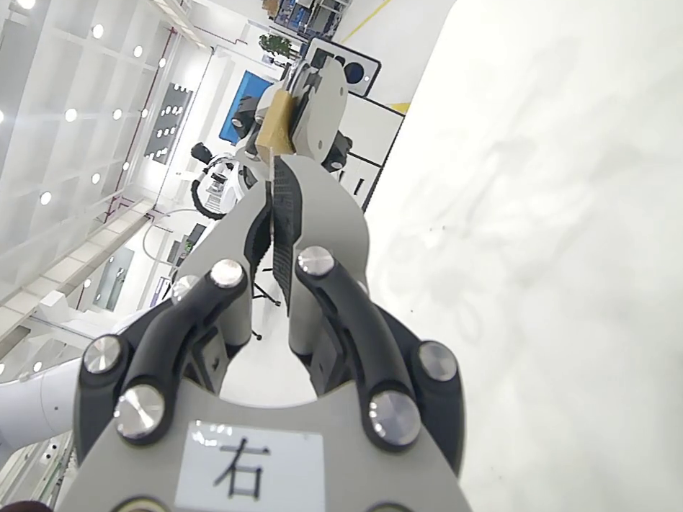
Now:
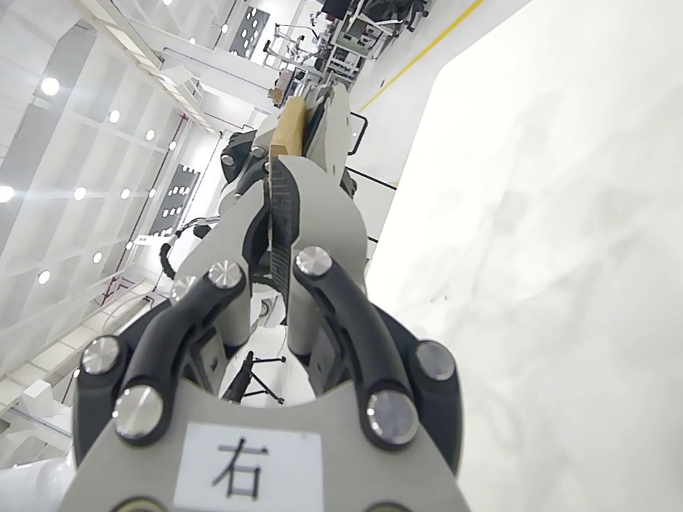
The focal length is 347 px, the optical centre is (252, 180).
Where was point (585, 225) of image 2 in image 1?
[578, 170]
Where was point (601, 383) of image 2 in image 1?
[572, 298]
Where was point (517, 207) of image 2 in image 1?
[520, 148]
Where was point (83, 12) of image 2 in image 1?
out of view
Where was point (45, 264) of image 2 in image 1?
[45, 186]
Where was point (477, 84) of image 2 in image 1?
[495, 19]
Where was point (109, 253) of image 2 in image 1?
[106, 173]
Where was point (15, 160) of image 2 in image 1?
[0, 81]
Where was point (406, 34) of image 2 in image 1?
out of view
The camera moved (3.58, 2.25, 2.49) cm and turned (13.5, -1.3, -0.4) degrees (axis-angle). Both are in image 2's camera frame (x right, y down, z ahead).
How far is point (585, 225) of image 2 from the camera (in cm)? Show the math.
Same point in image 1: (578, 170)
Lens distortion: too large to triangulate
Depth by eye ~ 21.3 cm
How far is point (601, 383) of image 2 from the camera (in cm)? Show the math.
Same point in image 1: (572, 298)
Lens distortion: too large to triangulate
Depth by eye ~ 16.5 cm
